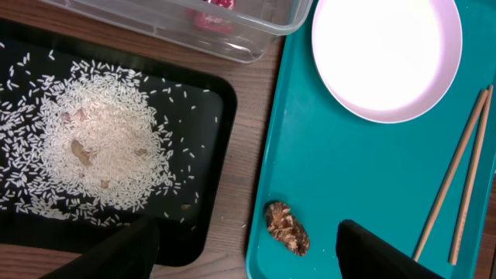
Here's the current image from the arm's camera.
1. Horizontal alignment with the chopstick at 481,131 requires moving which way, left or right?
right
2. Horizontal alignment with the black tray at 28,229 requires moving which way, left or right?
left
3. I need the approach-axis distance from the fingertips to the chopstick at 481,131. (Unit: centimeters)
22.9
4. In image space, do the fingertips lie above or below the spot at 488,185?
below
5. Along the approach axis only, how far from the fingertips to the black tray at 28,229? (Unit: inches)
4.3
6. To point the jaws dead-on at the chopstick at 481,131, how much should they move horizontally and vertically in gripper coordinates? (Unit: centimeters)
30.6 to the right, then 6.1 down
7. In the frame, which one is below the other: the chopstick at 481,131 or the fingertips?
the fingertips
